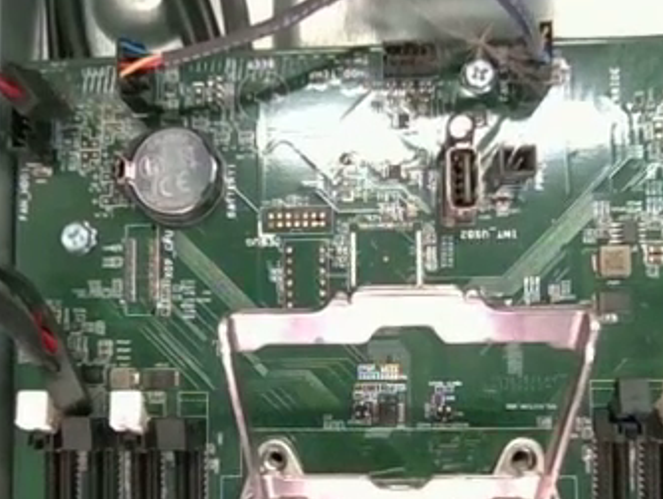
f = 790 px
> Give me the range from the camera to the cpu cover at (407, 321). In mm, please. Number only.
178
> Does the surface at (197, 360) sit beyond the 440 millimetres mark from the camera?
no
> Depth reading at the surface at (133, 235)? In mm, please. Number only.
186
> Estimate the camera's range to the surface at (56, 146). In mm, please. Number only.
191
